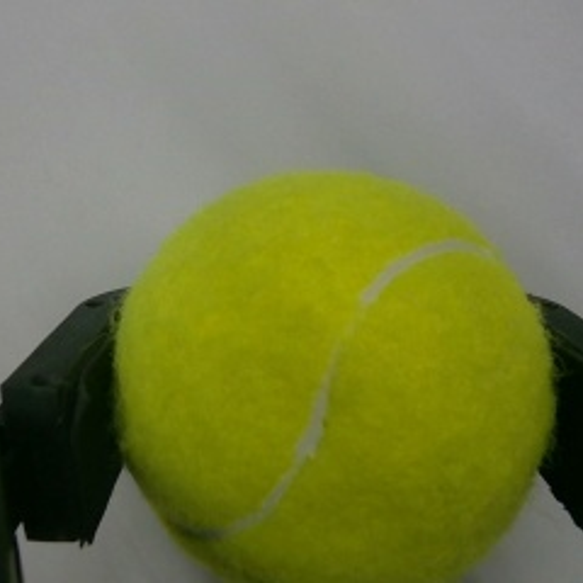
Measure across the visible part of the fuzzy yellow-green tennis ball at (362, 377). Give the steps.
Actual size ≈ 5.9 cm
Edge pixels: (117, 377), (550, 377)
Size in pixels = 550 − 117 = 433 px
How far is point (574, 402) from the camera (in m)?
0.077
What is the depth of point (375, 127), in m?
0.136
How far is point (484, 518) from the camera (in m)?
0.063
